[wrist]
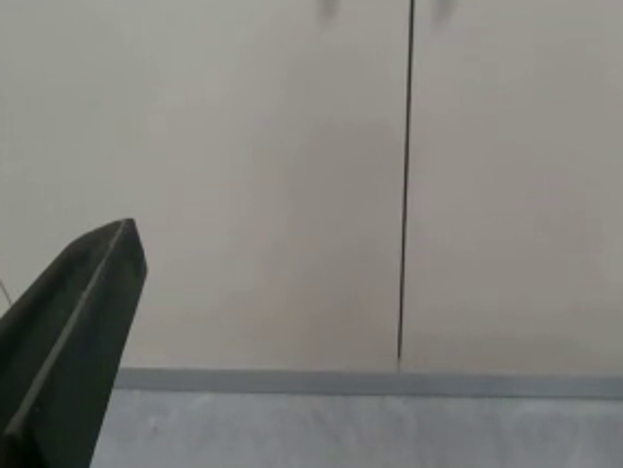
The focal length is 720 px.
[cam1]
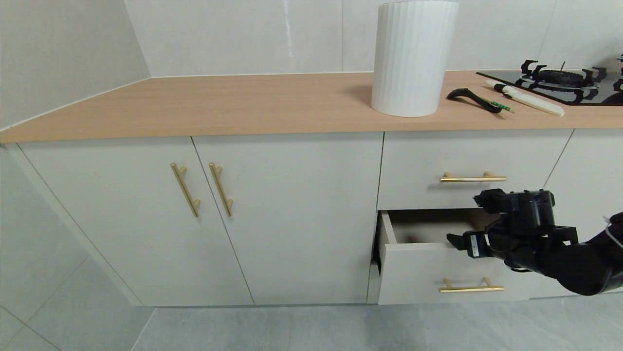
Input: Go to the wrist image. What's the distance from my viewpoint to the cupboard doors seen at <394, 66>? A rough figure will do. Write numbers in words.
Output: Fifty-two centimetres
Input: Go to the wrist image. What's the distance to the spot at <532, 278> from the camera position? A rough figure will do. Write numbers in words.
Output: Sixty-five centimetres
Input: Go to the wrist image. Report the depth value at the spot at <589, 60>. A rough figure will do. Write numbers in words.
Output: Fifty centimetres
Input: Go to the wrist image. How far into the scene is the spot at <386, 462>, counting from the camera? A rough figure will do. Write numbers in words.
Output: Seventy-nine centimetres
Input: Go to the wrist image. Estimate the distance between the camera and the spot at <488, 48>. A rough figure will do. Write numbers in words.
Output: Fifty centimetres
